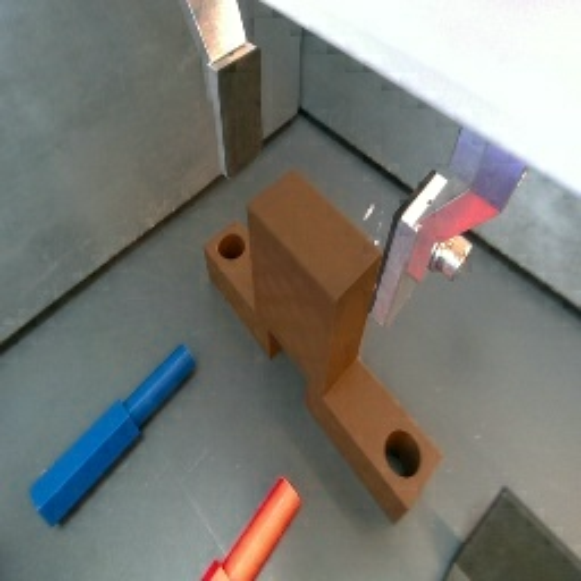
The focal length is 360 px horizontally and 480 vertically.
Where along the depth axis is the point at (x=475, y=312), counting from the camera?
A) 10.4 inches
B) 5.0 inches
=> A
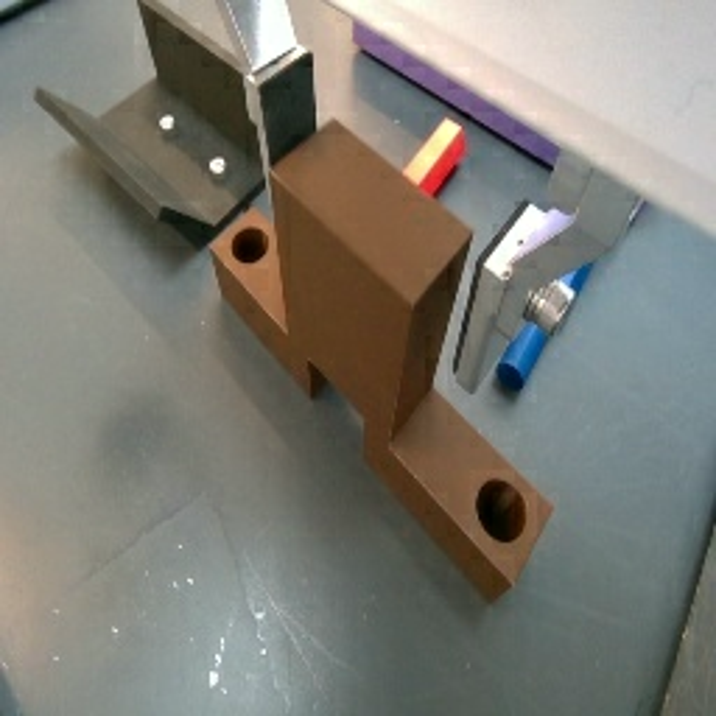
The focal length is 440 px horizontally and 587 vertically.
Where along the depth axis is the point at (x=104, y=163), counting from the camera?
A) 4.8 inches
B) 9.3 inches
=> B
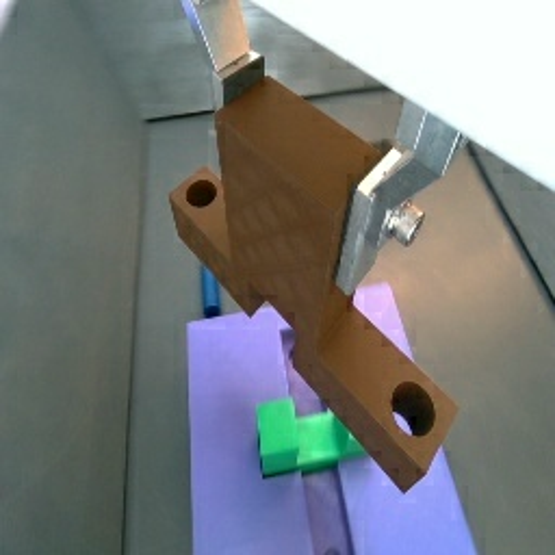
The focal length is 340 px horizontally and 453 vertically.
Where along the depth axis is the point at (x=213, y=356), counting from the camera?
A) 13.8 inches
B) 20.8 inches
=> A
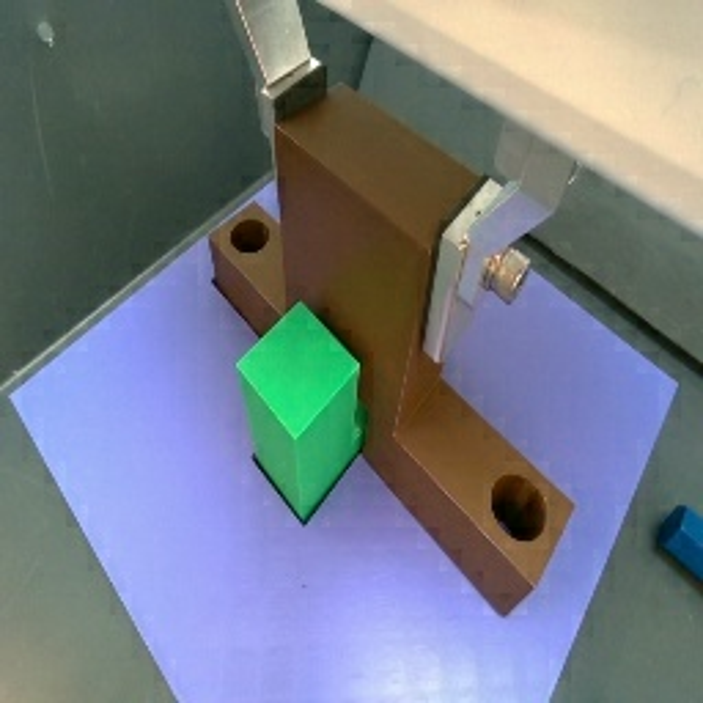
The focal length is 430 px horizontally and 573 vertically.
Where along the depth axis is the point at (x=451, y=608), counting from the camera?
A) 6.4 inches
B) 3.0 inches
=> A
